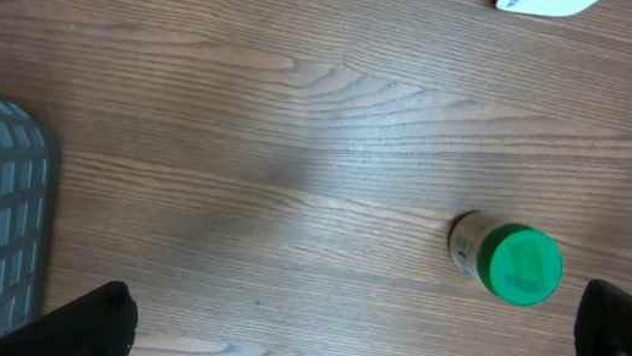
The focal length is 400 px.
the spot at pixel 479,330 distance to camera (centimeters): 42
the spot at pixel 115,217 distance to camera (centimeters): 38
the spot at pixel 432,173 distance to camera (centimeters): 40
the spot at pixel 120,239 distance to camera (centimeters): 38
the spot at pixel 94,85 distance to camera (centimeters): 37
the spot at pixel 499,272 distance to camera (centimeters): 32
